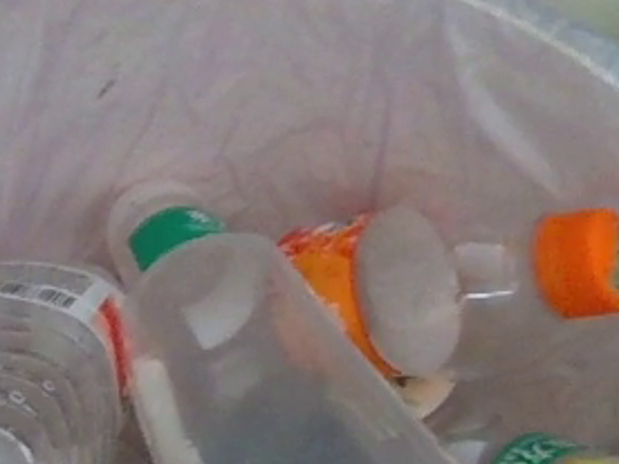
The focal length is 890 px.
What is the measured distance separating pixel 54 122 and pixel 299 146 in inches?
3.32

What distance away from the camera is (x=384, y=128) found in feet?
0.940

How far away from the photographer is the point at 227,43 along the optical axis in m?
0.256

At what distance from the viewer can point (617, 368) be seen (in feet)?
0.890

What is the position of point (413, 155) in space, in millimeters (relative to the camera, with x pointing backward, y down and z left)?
(-292, -25, -33)

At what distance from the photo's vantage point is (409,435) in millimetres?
197

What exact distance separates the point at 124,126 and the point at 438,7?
10.0cm

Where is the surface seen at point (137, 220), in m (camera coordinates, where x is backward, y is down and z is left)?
(-0.288, -0.004, 0.057)

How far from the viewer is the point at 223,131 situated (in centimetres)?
28.6

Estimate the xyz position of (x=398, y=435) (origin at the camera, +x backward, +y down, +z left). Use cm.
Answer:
(-19.7, 4.4, -1.9)

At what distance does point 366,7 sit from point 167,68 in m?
0.061

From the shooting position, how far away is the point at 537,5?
0.256 metres

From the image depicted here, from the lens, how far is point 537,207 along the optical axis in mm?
286

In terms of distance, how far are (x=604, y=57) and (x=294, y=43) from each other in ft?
0.285

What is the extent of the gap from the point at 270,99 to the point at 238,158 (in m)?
0.028

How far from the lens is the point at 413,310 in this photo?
285mm

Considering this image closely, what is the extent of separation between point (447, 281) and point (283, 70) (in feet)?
0.287

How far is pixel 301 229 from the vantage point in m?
0.321
